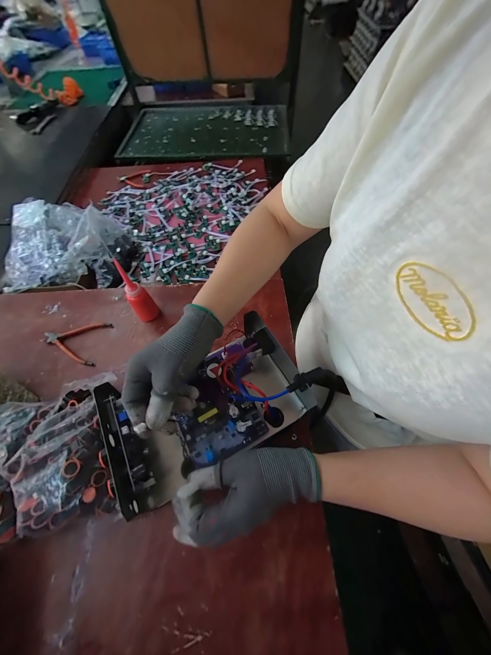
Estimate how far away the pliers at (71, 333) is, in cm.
54.3
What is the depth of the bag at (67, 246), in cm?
73.9
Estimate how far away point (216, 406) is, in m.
0.274
